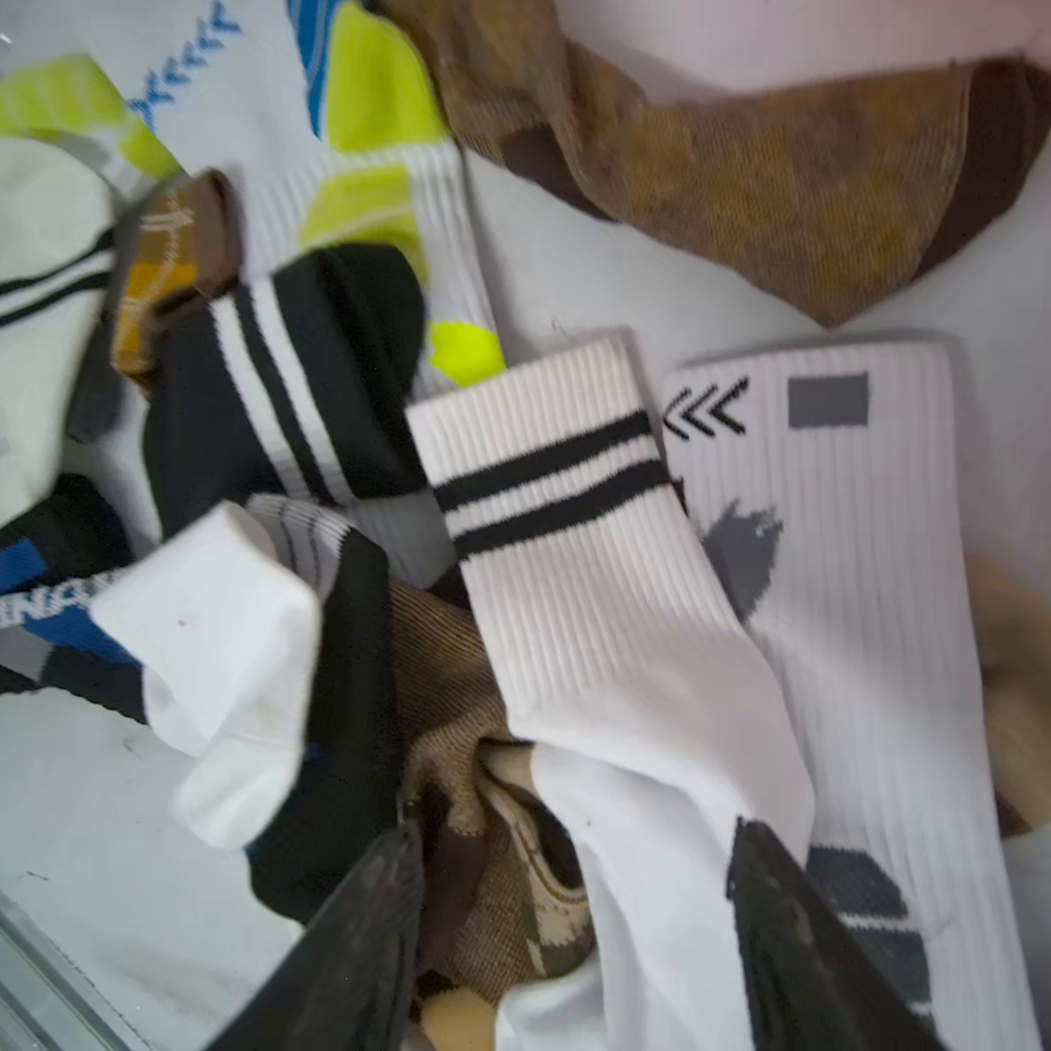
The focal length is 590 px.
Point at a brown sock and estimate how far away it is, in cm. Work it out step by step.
Location: (825, 187)
Edges: (455, 133), (1012, 203)
Apparent size = sqrt((1012 - 455)^2 + (203 - 133)^2) = 561 px
True size: about 16.1 cm
Depth = focal length * true size / apparent size = 590 * 16.1 / 561 = 16.9 cm
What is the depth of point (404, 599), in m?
0.184
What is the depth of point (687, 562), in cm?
17.5
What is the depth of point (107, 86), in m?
0.229
